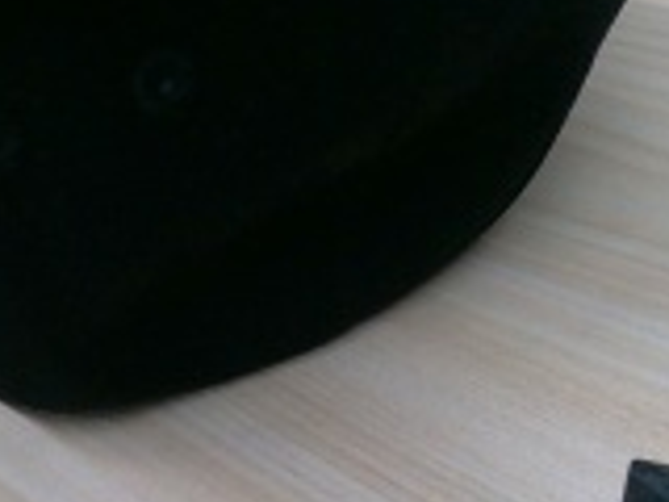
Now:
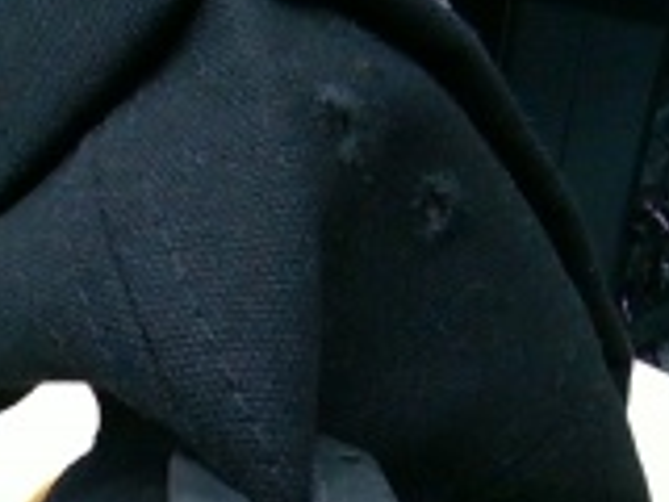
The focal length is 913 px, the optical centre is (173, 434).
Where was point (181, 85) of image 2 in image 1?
moved
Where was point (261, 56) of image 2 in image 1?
moved
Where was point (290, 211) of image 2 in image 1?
moved
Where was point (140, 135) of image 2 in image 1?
moved
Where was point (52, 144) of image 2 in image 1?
moved
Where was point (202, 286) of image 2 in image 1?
moved
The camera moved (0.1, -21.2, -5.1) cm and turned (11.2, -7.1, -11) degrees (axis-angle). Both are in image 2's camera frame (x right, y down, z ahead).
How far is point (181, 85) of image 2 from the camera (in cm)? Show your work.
Match in image 1: it moved, so can't triangulate
Depth ≈ 9.2 cm
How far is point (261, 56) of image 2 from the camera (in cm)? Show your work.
Match in image 1: it moved, so can't triangulate
Depth ≈ 8.8 cm
